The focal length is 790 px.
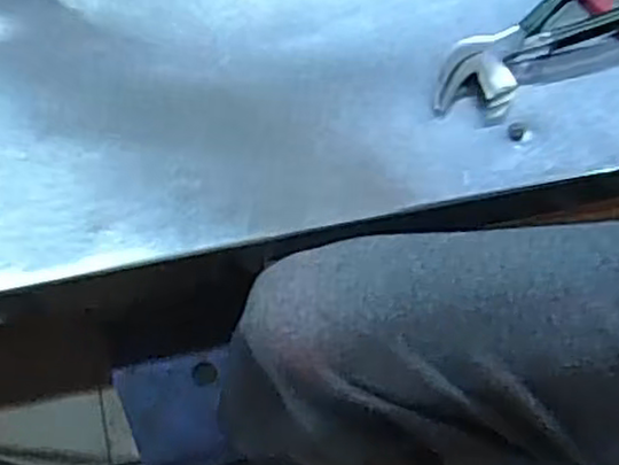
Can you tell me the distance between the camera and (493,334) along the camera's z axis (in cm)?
44.7

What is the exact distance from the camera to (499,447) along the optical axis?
494 millimetres

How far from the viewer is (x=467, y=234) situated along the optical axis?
0.483 m

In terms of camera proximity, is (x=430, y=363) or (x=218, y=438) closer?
(x=430, y=363)

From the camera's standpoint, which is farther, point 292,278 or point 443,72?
point 443,72

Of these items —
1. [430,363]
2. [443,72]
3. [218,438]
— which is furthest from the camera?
[218,438]

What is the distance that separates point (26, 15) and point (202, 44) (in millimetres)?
115

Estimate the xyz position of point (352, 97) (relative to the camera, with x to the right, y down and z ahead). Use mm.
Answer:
(28, -85, 504)

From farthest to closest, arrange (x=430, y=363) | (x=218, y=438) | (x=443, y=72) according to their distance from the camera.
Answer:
(x=218, y=438) → (x=443, y=72) → (x=430, y=363)

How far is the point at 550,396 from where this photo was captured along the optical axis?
46.3 cm

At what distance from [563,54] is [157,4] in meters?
0.264

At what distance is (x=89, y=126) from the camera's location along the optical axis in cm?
49.4

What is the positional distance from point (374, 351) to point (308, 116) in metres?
0.155

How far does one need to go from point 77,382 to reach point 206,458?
342 mm

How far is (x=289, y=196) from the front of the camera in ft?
1.575

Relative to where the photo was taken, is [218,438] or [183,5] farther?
[218,438]

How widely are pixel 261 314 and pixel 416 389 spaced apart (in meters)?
0.102

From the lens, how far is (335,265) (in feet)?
1.499

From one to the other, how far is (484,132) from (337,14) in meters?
0.122

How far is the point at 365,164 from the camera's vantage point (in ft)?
1.611

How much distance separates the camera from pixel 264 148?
1.613ft

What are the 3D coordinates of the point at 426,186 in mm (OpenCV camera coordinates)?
(72, -27, 484)

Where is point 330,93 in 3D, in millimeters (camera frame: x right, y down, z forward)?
(14, -87, 504)
